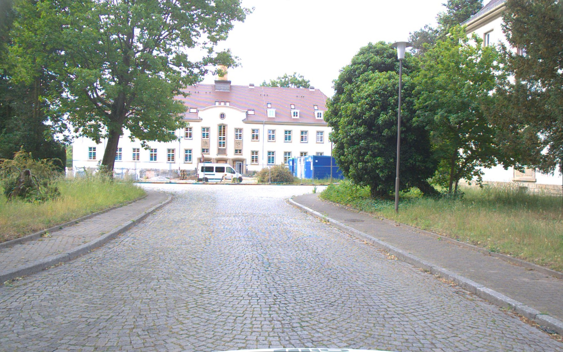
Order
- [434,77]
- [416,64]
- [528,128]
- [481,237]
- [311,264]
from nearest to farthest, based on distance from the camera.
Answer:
1. [311,264]
2. [481,237]
3. [528,128]
4. [434,77]
5. [416,64]

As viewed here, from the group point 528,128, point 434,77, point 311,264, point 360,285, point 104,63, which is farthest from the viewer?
point 104,63

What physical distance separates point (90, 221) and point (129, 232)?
6.53 ft

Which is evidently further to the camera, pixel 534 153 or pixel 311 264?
pixel 534 153

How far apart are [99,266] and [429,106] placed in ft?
43.6

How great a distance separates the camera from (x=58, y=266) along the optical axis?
791cm

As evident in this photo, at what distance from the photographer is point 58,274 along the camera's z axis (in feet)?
24.2

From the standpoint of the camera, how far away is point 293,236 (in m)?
11.5

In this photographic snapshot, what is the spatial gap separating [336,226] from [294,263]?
22.4 ft

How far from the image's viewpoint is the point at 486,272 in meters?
7.74

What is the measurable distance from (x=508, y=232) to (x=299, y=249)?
457cm

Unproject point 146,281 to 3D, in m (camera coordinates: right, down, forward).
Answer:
(-2.02, 1.49, 6.82)

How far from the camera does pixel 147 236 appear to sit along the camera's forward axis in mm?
11581

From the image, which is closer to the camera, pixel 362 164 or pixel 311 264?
pixel 311 264

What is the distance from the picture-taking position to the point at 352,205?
780 inches

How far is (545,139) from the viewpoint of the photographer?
544 inches

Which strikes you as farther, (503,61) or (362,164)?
(362,164)

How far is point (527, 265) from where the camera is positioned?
8238mm

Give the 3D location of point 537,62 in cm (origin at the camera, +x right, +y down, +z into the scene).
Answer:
(690, -288, 1298)

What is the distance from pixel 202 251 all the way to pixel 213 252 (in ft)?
0.94

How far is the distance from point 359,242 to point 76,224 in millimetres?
7572

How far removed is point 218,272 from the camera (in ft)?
23.9

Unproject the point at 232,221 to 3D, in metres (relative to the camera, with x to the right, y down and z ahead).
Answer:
(-1.64, 1.41, 14.51)
